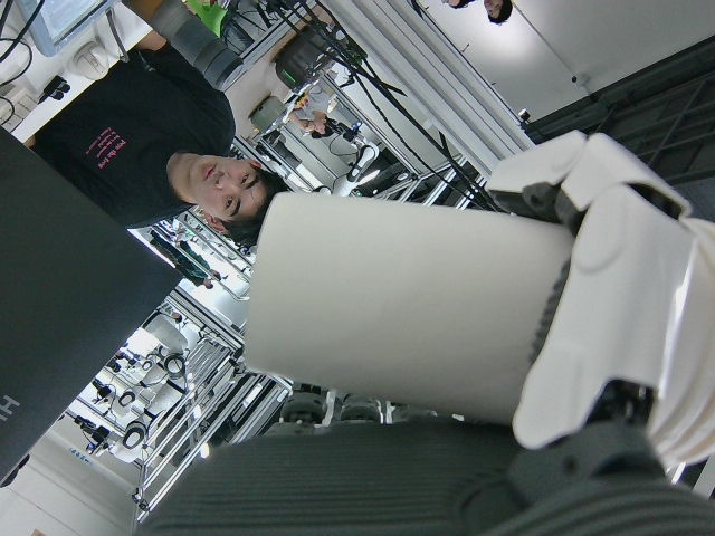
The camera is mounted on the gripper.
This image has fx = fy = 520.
distance camera to point <372, 506>	82 mm.
point <530, 466> distance from point <412, 384>	45 mm.
more remote of point <143, 283> and point <412, 384>	Point <143, 283>.
point <153, 83> camera distance	1290 mm.
point <225, 207> depth from viewpoint	1233 mm.
measured depth of point <530, 466>	81 mm.
